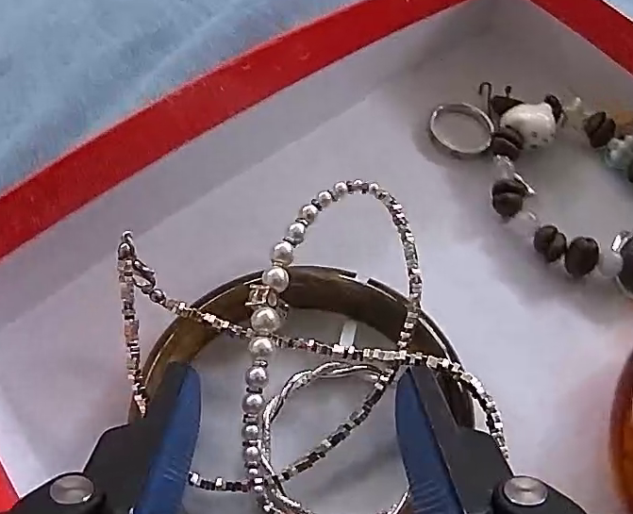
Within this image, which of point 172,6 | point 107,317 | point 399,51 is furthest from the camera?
point 172,6

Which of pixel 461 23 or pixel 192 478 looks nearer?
pixel 192 478

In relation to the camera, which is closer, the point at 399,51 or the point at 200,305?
the point at 200,305

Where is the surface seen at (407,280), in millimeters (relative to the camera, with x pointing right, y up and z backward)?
(23, -6, -144)

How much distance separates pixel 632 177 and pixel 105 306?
0.156 meters

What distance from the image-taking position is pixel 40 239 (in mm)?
124

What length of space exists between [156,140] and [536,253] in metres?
0.102

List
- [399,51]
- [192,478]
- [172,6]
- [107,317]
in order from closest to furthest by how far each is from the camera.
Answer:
[192,478] < [107,317] < [399,51] < [172,6]

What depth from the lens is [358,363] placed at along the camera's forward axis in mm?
130

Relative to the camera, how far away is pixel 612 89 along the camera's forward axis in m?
0.166

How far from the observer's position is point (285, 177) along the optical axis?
0.158 metres

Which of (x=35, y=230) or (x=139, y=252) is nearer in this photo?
(x=35, y=230)

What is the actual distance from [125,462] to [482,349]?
0.088 metres

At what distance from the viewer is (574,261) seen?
144 millimetres

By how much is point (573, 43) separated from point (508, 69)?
2.4 centimetres

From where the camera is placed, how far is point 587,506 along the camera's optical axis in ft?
0.380

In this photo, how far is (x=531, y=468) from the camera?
0.396 feet

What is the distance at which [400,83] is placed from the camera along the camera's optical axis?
177mm

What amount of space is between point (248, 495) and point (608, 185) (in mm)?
134

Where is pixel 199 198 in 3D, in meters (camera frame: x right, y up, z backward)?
(-0.031, 0.016, -0.153)

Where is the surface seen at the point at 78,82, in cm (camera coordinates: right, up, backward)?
(-7.8, 5.7, -17.3)

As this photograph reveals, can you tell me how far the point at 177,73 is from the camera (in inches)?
6.87

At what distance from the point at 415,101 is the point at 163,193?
0.271ft
